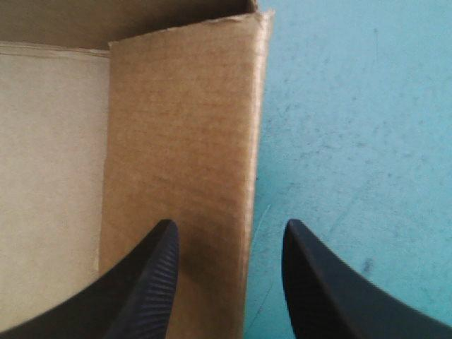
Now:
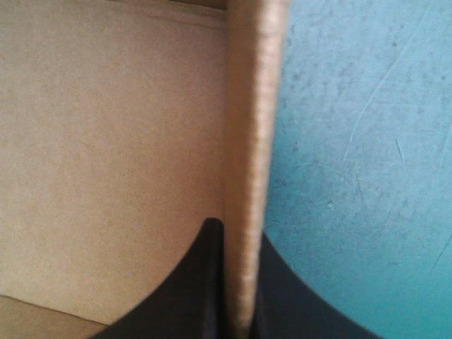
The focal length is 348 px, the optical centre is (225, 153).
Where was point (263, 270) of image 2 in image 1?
on the gripper
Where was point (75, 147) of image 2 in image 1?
out of view
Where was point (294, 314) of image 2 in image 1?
on the gripper
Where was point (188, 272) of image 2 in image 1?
on the gripper
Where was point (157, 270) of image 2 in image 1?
out of view
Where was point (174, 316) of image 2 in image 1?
on the gripper
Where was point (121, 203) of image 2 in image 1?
out of view
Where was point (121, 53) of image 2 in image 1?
out of view
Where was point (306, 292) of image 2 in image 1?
on the gripper
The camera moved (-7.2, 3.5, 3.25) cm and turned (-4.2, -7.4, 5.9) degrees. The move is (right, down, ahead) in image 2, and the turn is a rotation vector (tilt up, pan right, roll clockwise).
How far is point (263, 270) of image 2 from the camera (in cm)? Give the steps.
In image 1: it moves with the camera, so can't triangulate
Depth ≈ 8.6 cm
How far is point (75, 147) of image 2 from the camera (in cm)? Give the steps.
In image 1: out of view, so can't triangulate
Depth ≈ 19.0 cm
